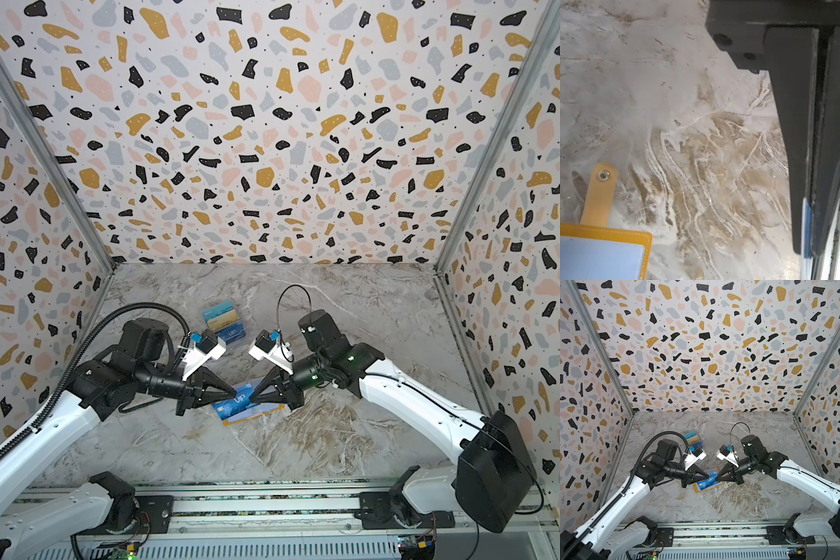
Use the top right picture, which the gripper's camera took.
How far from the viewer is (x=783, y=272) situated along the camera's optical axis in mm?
340

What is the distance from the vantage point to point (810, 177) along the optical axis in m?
0.11

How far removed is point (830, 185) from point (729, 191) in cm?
27.6

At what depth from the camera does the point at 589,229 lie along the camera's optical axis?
1.080ft

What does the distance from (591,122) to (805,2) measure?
31.8 centimetres

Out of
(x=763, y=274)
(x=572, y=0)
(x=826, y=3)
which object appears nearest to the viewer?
(x=826, y=3)

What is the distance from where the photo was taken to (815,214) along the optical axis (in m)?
0.11

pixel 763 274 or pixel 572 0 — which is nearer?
pixel 763 274

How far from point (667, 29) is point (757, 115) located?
17.6 cm

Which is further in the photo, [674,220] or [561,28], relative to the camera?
[561,28]

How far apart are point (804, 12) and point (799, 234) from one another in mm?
78

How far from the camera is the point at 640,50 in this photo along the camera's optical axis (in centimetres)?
46.7

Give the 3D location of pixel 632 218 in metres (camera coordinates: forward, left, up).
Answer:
(0.346, 0.061, -0.074)

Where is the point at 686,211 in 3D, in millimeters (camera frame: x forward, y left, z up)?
(359, 10, -73)

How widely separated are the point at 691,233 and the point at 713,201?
0.04 m

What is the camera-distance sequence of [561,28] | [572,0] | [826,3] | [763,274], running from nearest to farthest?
[826,3] → [763,274] → [561,28] → [572,0]

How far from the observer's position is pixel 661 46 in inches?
18.85

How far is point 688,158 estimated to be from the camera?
1.292ft

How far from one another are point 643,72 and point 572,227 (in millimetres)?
198

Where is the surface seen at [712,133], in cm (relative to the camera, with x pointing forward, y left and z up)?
(42.0, -1.9, 0.7)

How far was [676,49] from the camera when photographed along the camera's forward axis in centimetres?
48.3

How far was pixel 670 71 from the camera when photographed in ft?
1.51

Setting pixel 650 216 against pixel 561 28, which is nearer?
pixel 650 216
